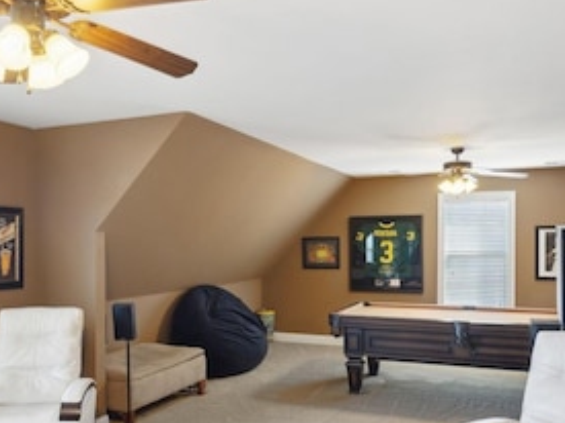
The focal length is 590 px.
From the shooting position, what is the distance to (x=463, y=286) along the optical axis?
312 inches

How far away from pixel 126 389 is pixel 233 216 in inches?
93.3

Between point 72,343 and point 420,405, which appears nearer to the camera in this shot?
point 72,343

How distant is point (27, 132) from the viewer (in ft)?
16.0

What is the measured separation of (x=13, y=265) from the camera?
15.1ft

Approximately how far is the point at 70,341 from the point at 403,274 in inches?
206

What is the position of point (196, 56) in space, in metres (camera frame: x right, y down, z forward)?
(-0.46, -0.81, 3.19)

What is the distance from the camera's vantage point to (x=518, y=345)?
513 cm

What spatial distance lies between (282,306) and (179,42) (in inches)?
247

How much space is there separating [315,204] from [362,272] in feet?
3.93

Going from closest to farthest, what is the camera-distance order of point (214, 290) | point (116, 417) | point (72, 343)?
point (72, 343)
point (116, 417)
point (214, 290)

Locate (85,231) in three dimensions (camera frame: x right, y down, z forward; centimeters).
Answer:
(-161, 17, 474)

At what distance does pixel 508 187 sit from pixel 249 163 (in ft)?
12.5

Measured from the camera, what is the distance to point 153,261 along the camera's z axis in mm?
5947

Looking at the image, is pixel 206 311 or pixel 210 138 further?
pixel 206 311

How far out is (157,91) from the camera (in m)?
3.83

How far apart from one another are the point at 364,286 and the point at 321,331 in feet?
3.06

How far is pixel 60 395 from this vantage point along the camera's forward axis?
3836 millimetres

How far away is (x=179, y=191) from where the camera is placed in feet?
17.2

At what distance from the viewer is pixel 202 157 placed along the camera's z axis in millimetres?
5076

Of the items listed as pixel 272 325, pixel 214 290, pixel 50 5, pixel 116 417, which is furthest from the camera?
pixel 272 325

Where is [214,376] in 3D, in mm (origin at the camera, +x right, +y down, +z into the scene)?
(-767, 1860, 6472)

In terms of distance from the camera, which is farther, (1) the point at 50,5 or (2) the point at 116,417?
(2) the point at 116,417
